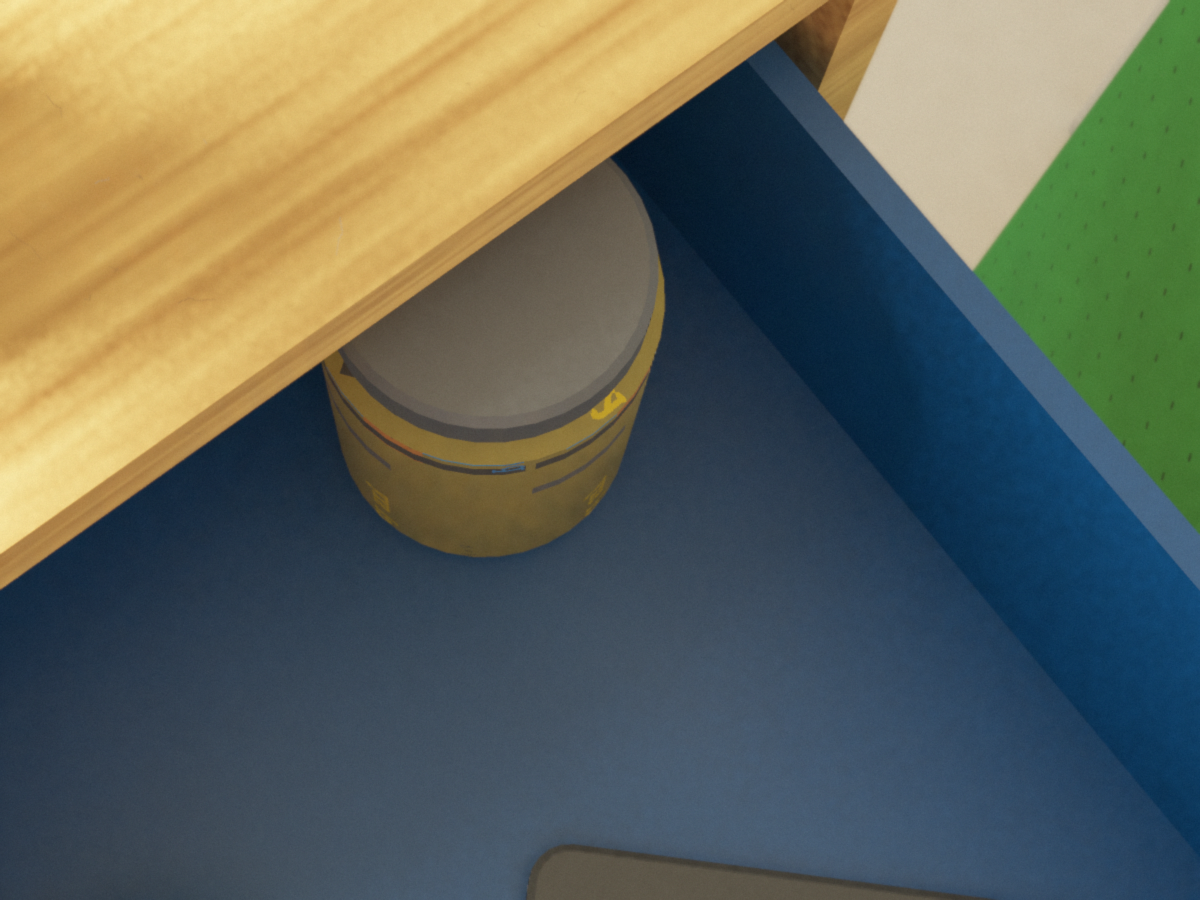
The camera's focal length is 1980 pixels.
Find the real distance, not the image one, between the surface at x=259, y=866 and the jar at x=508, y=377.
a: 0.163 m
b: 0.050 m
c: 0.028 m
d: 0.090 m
a
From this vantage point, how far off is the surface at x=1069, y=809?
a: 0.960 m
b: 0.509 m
b
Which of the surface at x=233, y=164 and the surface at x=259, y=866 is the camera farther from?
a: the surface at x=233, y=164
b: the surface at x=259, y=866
b
